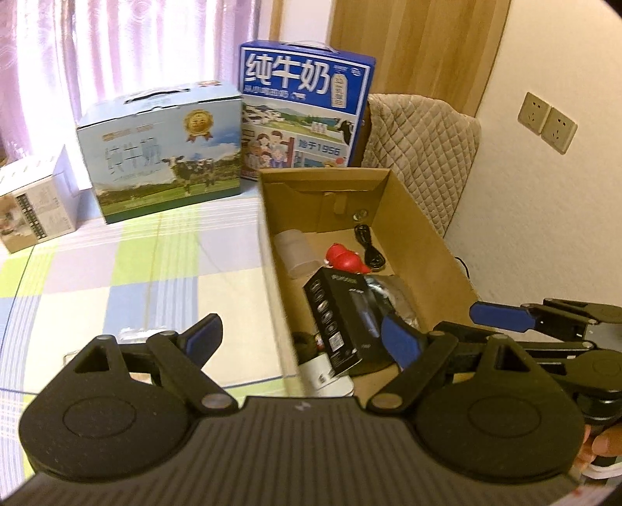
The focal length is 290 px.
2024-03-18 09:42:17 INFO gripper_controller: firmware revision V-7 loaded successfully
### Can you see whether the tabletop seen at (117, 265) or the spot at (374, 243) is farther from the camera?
The spot at (374, 243).

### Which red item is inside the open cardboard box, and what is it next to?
A small, rounded red object is in the open cardboard box, next to a coiled black cable.

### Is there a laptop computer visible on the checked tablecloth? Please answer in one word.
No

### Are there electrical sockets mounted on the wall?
Yes, there are electrical sockets mounted on the wall at the right.

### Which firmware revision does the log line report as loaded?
Revision V-7

